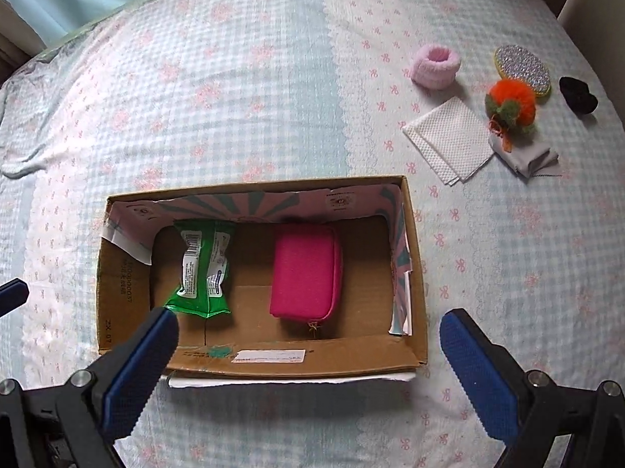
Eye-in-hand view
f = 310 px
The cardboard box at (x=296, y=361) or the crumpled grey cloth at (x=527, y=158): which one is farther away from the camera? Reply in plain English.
Of the two, the cardboard box at (x=296, y=361) and the crumpled grey cloth at (x=527, y=158), the farther is the crumpled grey cloth.

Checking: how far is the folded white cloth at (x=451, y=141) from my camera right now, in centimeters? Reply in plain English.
In camera coordinates, the folded white cloth at (x=451, y=141) has a depth of 34.6 cm.

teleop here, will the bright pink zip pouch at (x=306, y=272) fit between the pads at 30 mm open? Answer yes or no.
No.

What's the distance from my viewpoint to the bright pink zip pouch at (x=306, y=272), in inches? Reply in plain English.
Seen from the camera, the bright pink zip pouch at (x=306, y=272) lies at a depth of 11.6 in.

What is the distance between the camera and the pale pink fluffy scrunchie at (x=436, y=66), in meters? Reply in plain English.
The distance between the lens and the pale pink fluffy scrunchie at (x=436, y=66) is 0.330 m.

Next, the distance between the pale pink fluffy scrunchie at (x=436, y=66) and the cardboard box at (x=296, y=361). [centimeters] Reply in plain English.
The cardboard box at (x=296, y=361) lies at a distance from the pale pink fluffy scrunchie at (x=436, y=66) of about 36.7 cm.

